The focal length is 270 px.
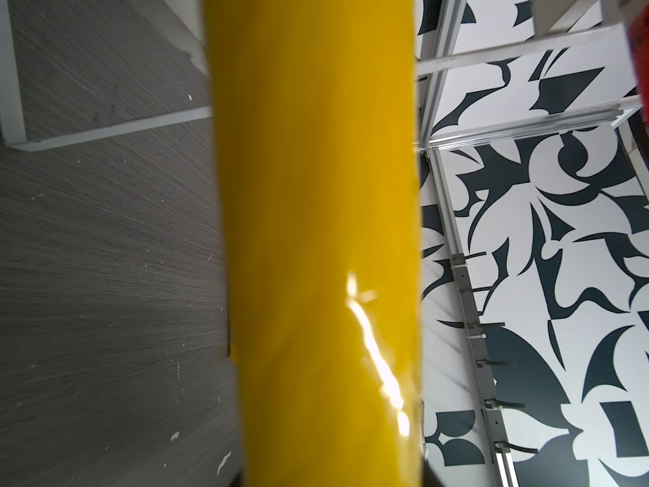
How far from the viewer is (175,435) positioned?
11.41 inches

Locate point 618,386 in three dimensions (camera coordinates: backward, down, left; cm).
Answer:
(-58.2, 29.0, -63.8)

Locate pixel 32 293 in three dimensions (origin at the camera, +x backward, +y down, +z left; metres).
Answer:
(-0.184, 0.030, 0.189)

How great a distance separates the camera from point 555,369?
0.610 m

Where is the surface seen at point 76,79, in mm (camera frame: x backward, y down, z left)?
(-225, -126, 203)

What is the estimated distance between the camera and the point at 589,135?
0.714m

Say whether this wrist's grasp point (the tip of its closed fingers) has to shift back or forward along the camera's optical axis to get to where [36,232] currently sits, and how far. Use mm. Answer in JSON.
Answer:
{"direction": "forward", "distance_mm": 93}

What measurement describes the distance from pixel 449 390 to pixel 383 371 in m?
0.707

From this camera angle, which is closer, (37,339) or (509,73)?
(37,339)

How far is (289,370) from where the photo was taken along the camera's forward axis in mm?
56

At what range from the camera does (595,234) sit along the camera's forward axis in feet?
2.152

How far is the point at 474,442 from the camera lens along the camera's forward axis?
60.8 centimetres

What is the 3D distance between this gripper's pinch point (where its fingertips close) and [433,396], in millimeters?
667

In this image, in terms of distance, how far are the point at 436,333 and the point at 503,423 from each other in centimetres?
20.8

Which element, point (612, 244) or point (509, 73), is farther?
point (612, 244)

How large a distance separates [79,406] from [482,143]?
36.38 inches

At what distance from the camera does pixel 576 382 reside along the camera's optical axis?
1.960 feet

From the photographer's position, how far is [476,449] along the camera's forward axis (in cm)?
60.5

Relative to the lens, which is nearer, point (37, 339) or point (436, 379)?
point (37, 339)

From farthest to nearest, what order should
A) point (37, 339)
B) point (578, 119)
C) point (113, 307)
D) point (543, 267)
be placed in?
point (578, 119)
point (543, 267)
point (113, 307)
point (37, 339)

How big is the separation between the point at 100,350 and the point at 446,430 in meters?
0.682

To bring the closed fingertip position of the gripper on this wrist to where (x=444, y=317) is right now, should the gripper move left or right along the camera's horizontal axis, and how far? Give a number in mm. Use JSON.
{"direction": "right", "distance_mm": 298}

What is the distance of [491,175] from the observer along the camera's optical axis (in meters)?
0.736

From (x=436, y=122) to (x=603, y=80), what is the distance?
382 millimetres

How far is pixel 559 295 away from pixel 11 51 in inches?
36.51

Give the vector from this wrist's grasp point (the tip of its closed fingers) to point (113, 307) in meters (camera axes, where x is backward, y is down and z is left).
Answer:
(-0.141, 0.002, 0.179)

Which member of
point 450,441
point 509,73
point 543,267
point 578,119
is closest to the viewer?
point 509,73
